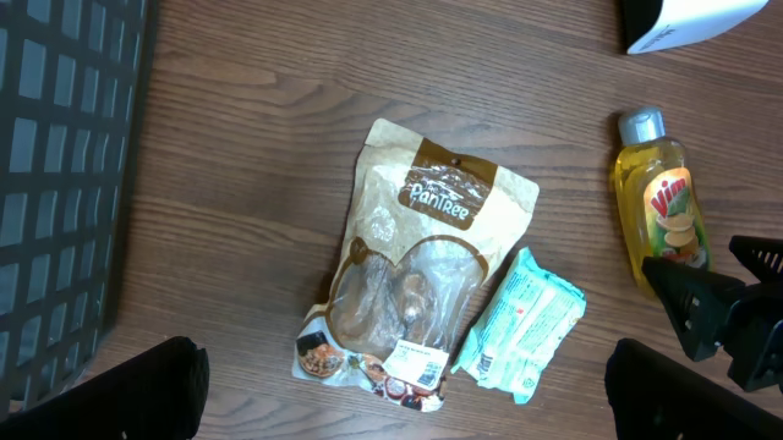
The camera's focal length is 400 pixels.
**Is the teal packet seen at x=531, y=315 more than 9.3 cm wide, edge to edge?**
No.

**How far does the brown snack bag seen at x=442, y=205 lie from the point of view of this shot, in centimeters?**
Around 33.7 cm.

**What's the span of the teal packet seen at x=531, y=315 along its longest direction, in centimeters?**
Around 11.6 cm.

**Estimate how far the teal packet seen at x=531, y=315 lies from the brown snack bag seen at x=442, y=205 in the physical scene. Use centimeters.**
Around 12.1 cm.

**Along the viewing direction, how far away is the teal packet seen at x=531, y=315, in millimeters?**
Around 339 mm.

